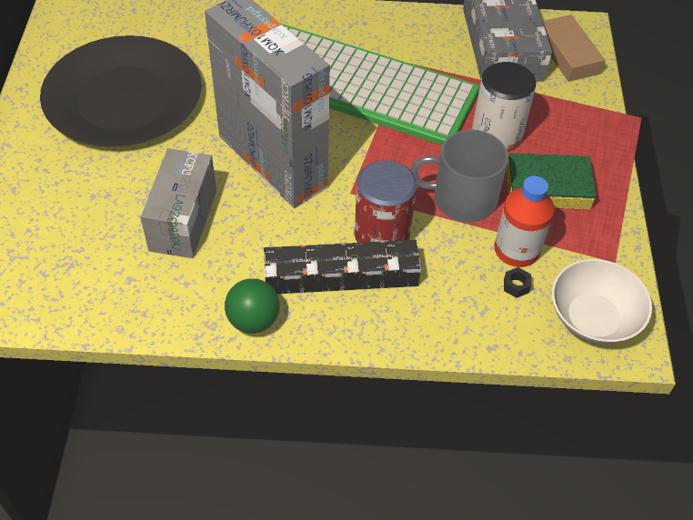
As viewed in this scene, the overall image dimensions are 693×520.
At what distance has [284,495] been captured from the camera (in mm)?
1744

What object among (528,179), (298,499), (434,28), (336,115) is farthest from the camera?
(298,499)

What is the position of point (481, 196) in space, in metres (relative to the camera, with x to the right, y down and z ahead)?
(0.176, -0.082, 1.215)

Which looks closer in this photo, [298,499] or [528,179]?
[528,179]

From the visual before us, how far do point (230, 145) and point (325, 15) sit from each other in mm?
322

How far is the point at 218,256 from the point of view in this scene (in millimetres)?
1211

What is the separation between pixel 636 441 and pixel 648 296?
30.70 inches

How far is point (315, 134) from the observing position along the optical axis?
1.178 meters

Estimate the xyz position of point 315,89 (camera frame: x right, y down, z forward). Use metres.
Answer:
(-0.038, -0.204, 1.116)

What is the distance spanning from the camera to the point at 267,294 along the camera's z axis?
1.106 m

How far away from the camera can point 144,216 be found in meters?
1.154

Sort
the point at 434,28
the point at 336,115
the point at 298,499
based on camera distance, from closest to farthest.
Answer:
the point at 336,115
the point at 434,28
the point at 298,499

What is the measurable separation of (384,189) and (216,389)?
2.834 ft

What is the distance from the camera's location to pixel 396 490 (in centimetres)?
175.6

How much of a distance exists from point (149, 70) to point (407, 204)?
1.657 ft

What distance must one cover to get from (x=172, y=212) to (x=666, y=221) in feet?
4.558

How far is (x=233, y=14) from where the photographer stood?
3.783 ft

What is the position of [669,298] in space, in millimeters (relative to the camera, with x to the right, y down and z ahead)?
(707, 85, 2034)

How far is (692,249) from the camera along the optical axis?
2.116 metres

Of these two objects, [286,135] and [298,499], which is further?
[298,499]

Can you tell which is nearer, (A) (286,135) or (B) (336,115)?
(A) (286,135)

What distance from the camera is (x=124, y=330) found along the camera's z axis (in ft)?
3.743

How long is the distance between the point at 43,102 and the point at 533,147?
70.7cm
